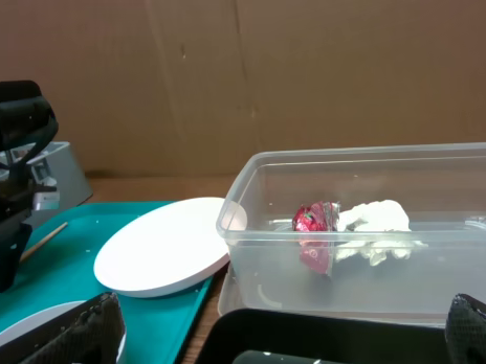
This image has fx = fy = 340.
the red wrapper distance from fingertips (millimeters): 313
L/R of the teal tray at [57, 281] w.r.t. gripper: left
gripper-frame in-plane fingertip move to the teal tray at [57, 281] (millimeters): 273 to the left / 201 down
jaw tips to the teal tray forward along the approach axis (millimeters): 247
